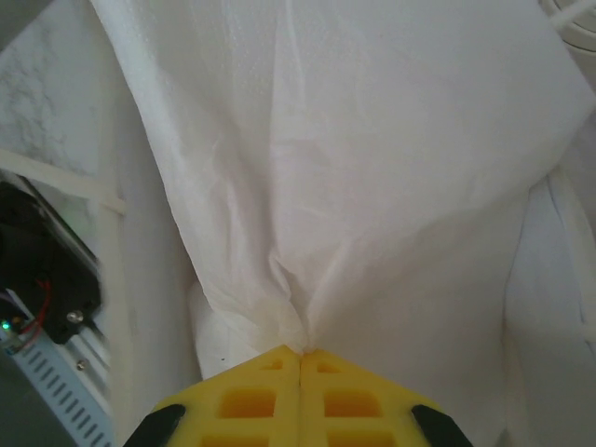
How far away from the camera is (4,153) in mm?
437

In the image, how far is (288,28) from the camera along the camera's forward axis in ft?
0.327

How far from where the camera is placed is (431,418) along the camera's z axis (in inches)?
2.37

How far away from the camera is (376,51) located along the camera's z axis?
3.96 inches

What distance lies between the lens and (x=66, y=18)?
0.465 meters

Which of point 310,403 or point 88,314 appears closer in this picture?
point 310,403

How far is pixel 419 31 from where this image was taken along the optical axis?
0.331ft

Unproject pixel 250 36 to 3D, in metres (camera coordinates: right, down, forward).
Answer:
(-0.013, -0.051, 0.099)

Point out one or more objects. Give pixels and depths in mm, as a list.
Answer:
- napkin (353, 168): 95 mm

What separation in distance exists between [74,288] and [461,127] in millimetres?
409

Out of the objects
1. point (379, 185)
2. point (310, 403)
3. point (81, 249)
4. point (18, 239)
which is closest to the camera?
point (310, 403)

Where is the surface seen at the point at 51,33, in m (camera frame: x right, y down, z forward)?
(-0.314, -0.246, 0.464)

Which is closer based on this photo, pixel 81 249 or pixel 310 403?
pixel 310 403

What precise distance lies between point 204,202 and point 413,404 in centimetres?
5.9

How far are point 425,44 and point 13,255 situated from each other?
40.1 centimetres

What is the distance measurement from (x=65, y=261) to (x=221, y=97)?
38.1cm

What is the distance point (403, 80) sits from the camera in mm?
100

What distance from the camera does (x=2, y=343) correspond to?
375mm
